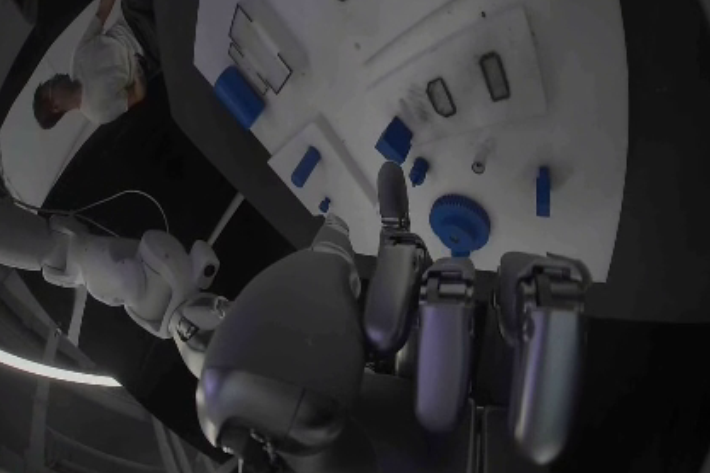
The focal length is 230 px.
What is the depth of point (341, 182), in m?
0.269
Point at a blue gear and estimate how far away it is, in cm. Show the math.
Pixel: (460, 223)
Edge pixels: (440, 197), (480, 248)
Apparent span = √((480 - 440)² + (248 - 197)²) = 65 px
True span ≈ 5.8 cm
Depth = focal length × true span / apparent span = 230 × 5.8 / 65 = 20.5 cm
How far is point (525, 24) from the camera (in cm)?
7.5
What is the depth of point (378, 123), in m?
0.182
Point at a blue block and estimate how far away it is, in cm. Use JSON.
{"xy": [242, 101], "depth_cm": 22.8}
